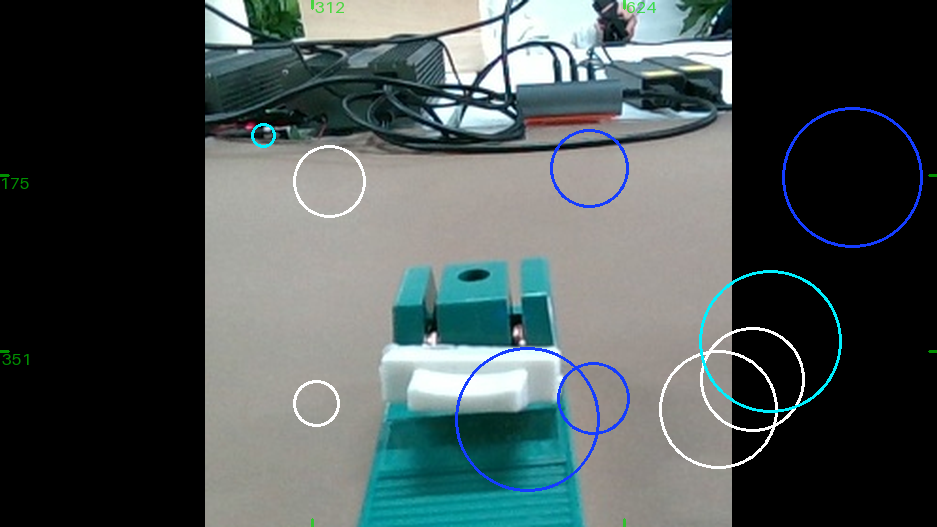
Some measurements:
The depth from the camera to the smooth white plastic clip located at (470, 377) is 15 centimeters.
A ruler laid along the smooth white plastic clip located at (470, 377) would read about 4 centimeters.
